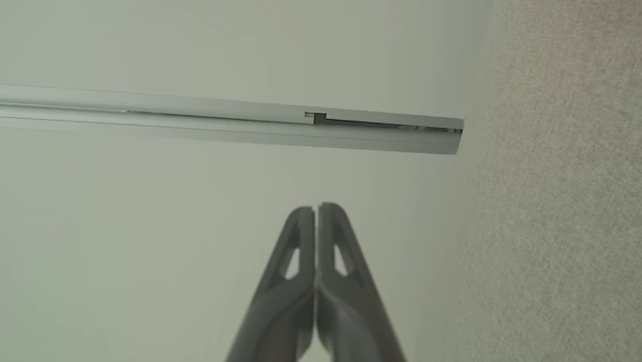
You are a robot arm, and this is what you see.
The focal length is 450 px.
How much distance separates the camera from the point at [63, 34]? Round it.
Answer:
Roughly 27 in from the viewpoint.
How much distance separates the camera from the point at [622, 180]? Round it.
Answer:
Roughly 8 in from the viewpoint.
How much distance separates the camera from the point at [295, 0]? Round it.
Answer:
Roughly 26 in from the viewpoint.
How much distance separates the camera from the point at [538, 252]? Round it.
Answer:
Roughly 10 in from the viewpoint.
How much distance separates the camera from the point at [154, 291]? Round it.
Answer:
Roughly 35 in from the viewpoint.
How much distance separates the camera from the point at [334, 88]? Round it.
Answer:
Roughly 29 in from the viewpoint.
